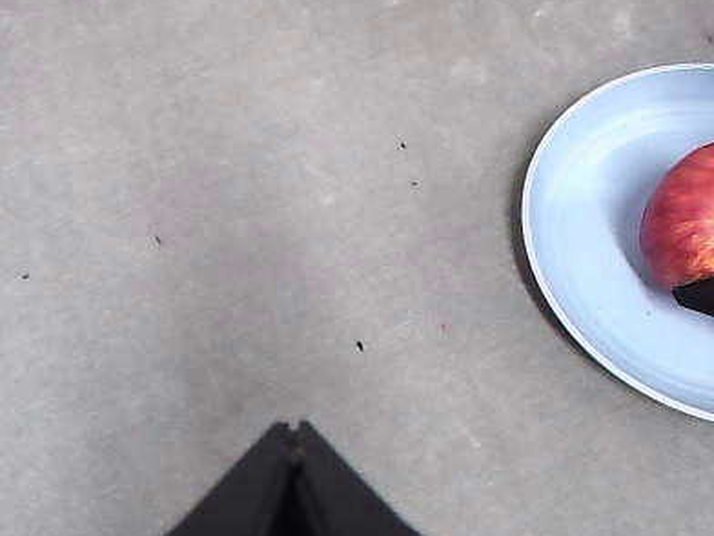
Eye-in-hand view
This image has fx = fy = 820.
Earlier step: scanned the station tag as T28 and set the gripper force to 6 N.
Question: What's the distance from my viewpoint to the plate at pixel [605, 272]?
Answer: The depth is 16.7 inches.

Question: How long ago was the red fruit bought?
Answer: I can't tell from the photo when it was bought.

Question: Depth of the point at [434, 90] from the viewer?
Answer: That's 19.0 inches.

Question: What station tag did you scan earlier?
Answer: Station tag T28.

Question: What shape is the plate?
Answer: The plate looks round, though part of it is out of view.

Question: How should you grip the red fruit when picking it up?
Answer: Gently, to avoid bruising it.

